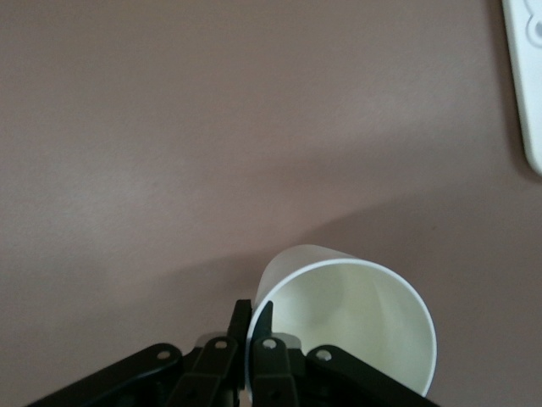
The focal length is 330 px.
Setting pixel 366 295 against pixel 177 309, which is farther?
pixel 177 309

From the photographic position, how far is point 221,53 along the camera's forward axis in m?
0.266

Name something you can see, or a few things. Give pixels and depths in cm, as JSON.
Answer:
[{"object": "cup", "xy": [355, 319], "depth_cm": 19.3}]

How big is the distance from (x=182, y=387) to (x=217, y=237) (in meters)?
0.192

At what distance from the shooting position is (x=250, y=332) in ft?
0.425

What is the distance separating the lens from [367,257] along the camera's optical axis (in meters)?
0.290

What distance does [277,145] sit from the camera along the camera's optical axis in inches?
10.85

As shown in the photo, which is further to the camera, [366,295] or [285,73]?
[285,73]

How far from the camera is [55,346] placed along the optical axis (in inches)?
10.76

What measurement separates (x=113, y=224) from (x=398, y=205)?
0.244 meters

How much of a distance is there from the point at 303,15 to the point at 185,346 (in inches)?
11.66

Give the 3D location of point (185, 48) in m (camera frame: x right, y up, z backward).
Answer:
(-0.072, 0.128, -0.263)

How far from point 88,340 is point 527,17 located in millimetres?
466

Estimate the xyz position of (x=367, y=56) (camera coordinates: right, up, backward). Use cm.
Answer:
(8.0, 12.8, -27.6)

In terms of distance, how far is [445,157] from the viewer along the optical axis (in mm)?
289

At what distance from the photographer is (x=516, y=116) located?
0.292 m

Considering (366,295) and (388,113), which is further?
(388,113)

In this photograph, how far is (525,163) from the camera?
29.6 centimetres
